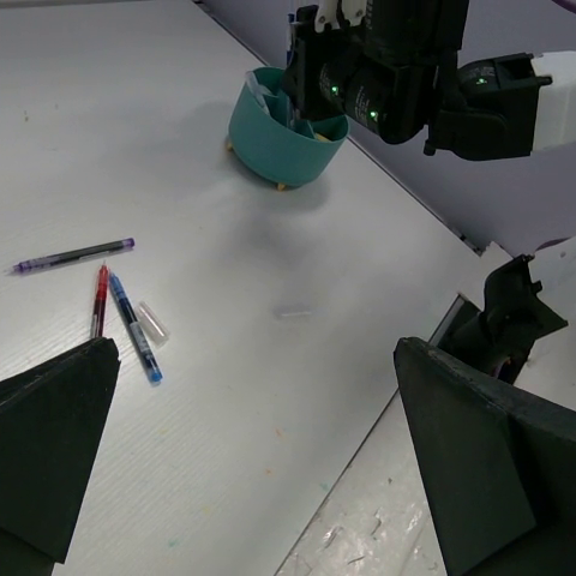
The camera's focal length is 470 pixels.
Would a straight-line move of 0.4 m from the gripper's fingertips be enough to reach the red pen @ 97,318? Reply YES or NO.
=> YES
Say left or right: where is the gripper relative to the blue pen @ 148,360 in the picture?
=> right
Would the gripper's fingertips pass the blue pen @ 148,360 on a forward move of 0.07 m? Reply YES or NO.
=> NO
